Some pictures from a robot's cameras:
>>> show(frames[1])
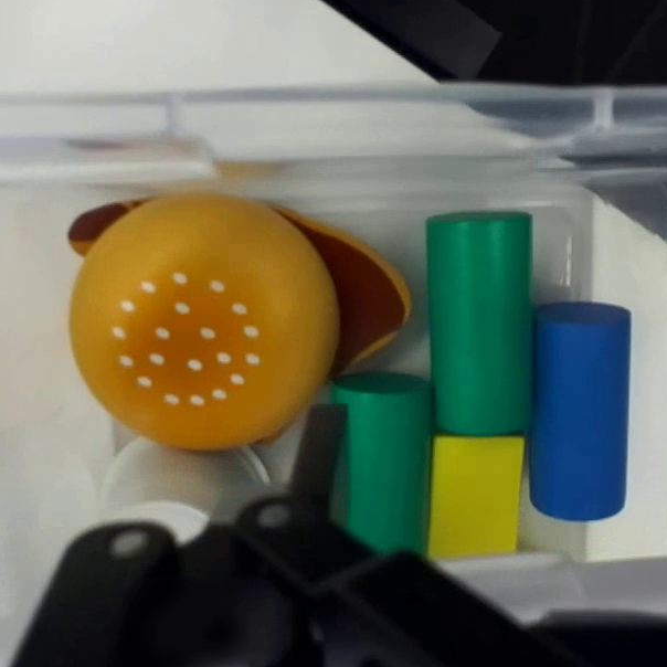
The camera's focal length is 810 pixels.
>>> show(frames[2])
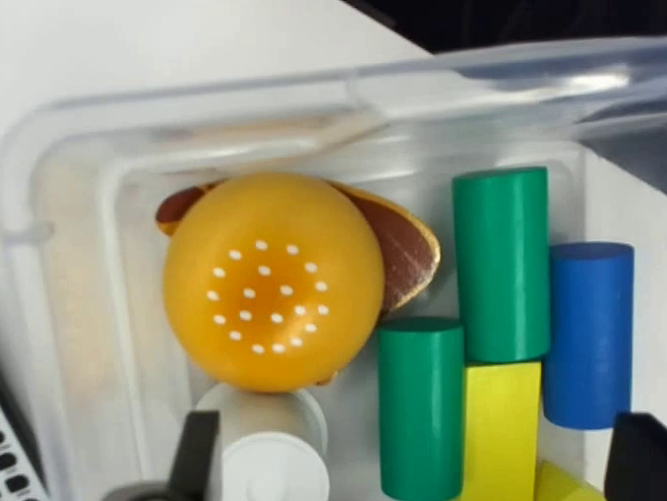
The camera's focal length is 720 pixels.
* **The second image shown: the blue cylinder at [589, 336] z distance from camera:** 24 centimeters
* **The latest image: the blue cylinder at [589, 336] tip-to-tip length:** 6 centimeters
